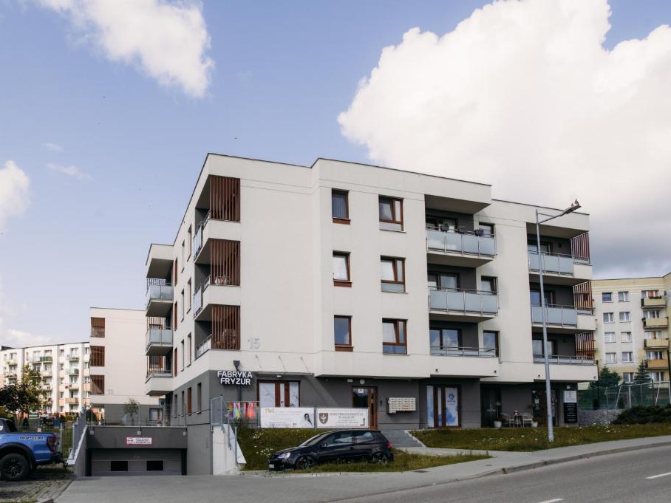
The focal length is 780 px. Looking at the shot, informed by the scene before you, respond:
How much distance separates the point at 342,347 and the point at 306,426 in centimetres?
490

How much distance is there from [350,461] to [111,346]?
4683 centimetres

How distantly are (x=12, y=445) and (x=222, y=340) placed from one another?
12.6 meters

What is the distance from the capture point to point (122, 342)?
6817 centimetres

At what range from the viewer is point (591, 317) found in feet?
150

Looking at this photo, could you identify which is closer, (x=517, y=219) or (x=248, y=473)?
(x=248, y=473)

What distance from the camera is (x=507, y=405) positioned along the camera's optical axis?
4280 centimetres

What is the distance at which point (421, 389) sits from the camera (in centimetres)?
3888

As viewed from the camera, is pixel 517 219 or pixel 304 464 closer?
pixel 304 464

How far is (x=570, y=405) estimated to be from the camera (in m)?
45.3

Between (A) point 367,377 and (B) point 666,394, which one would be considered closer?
(A) point 367,377

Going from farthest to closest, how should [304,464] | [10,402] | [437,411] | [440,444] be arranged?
[10,402], [437,411], [440,444], [304,464]

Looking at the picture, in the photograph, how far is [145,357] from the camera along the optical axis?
2661 inches

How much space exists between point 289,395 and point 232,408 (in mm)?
4370

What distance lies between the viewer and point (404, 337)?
37.5 metres

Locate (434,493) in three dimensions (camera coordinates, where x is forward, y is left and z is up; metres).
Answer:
(17.63, -2.23, -5.49)

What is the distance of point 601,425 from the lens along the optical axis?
38567 millimetres

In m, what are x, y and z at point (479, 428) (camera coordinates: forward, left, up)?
(37.45, -6.91, -8.53)

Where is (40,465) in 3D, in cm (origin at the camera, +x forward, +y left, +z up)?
(2473, 946, -686)

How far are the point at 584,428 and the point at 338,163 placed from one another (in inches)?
656

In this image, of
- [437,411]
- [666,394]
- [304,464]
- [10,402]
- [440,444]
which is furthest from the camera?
[10,402]

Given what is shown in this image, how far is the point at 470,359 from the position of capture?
39.0 metres

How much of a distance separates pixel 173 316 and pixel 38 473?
2381 centimetres
